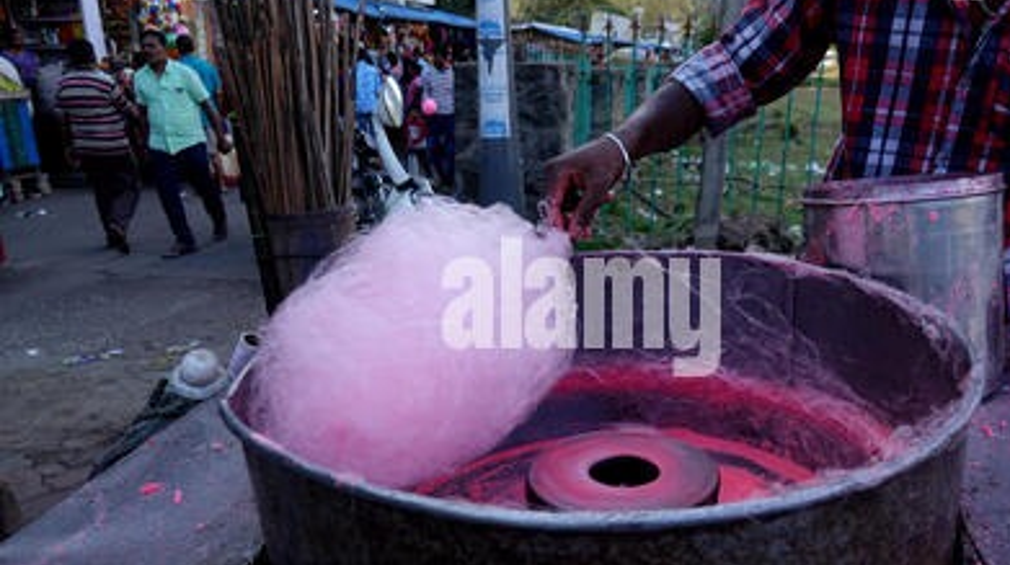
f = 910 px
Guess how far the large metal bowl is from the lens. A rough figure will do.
63 centimetres.

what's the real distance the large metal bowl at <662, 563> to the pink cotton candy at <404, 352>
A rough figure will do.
38 centimetres.

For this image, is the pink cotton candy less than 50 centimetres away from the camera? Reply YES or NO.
NO.

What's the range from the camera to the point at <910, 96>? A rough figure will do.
118 centimetres.

